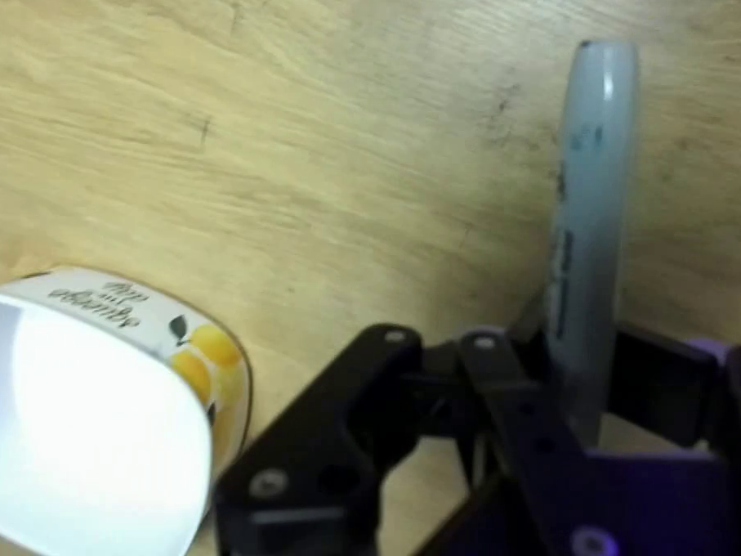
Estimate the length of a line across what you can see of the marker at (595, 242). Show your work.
Physical size ≈ 1.5 cm
Edge pixels: (552, 238), (621, 245)
Size in the image = √((621 - 552)² + (245 - 238)²) = 69 px
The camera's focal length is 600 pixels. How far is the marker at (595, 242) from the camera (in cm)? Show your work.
Distance = focal length · physical size / size in the image = 600 · 1.5 / 69 = 13.0 cm
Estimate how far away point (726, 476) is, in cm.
9.1
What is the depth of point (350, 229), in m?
0.332
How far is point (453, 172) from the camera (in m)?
0.311
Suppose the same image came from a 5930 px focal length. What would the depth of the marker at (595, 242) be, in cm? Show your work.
Distance = focal length · physical size / size in the image = 5930 · 1.5 / 69 = 128.9 cm
